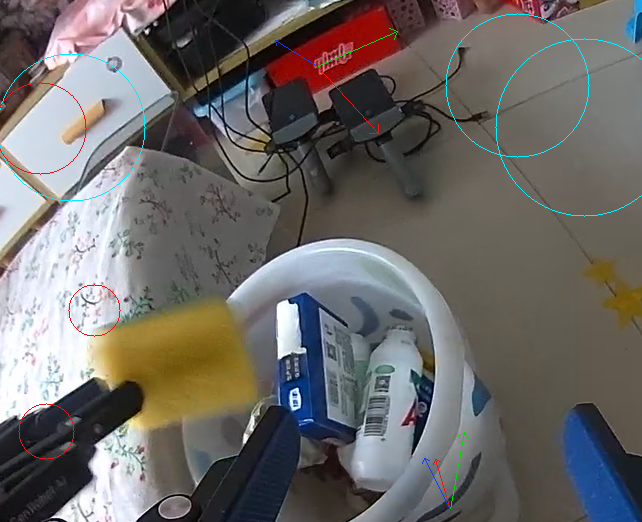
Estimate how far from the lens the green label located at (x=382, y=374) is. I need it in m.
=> 0.303
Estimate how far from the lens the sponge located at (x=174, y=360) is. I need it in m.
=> 0.245
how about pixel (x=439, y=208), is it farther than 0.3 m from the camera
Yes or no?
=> Yes.
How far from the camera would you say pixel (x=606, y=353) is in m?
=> 0.447
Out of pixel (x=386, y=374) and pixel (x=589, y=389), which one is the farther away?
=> pixel (x=589, y=389)
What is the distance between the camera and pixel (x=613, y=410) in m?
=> 0.412
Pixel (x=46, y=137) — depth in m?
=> 0.835
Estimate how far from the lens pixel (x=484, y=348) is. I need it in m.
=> 0.526
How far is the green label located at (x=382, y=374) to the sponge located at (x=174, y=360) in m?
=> 0.136
